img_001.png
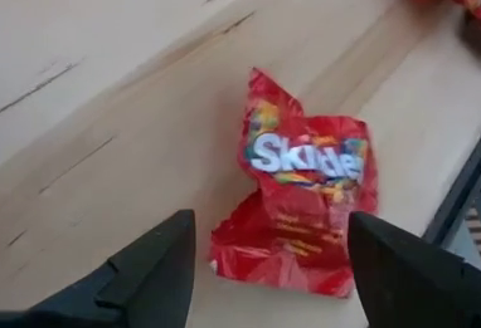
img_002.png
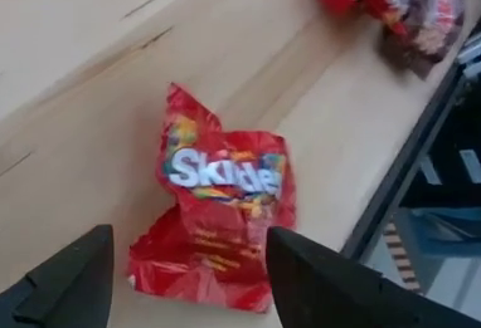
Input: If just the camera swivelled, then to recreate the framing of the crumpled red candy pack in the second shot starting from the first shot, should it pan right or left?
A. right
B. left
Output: A. right
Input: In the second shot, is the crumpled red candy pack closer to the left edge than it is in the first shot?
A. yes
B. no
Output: A. yes
